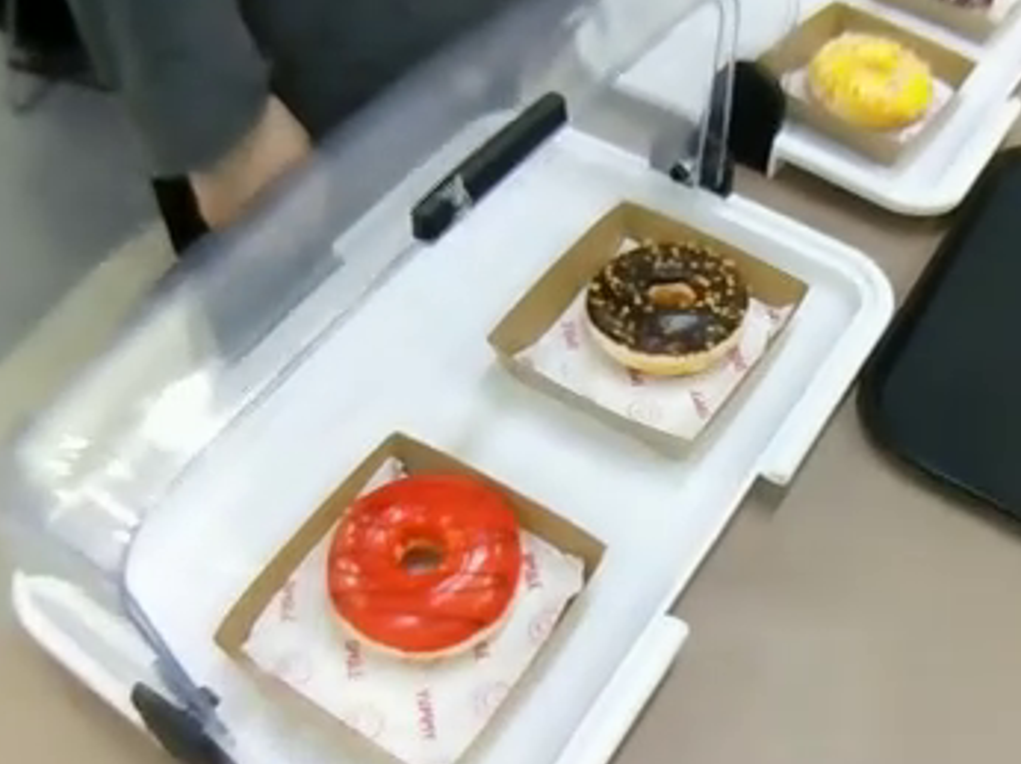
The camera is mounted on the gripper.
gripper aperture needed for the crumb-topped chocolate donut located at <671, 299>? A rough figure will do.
0.09 metres

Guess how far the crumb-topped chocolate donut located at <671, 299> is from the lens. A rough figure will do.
0.60 metres

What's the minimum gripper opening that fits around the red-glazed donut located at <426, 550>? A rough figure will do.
0.09 metres

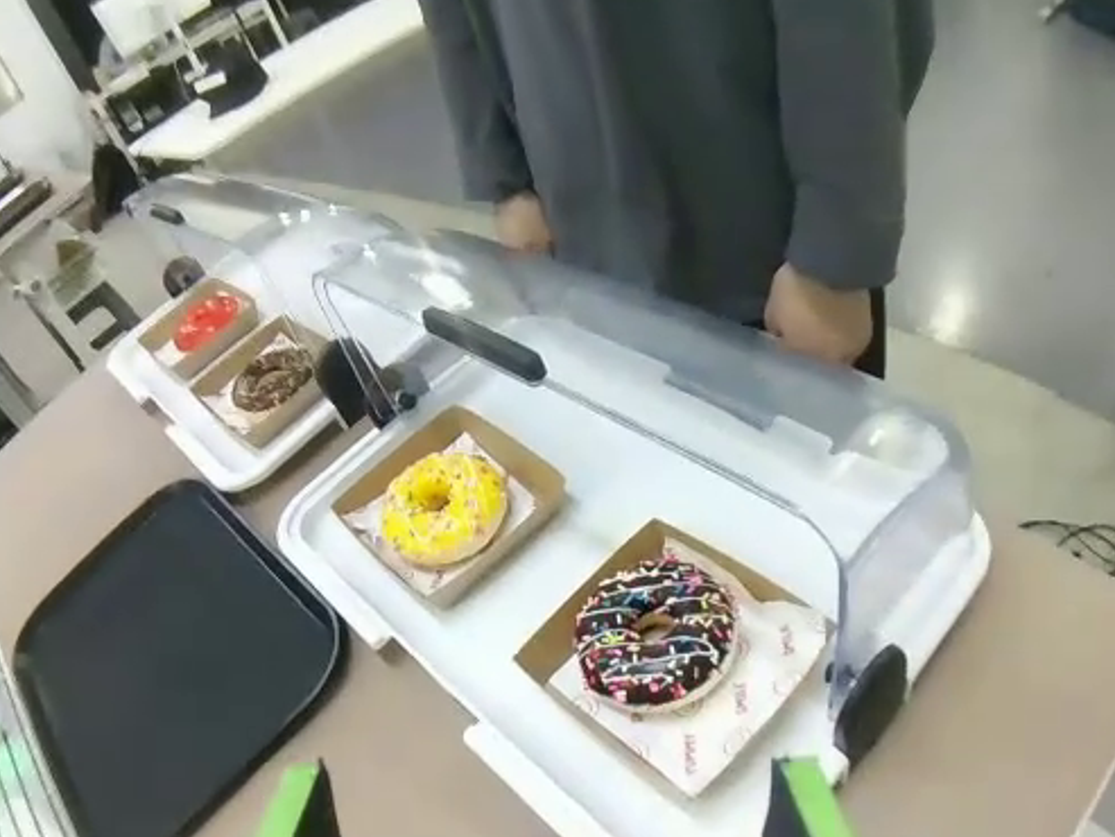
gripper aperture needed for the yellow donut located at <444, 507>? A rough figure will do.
0.09 metres

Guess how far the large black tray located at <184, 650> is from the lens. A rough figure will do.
0.62 metres

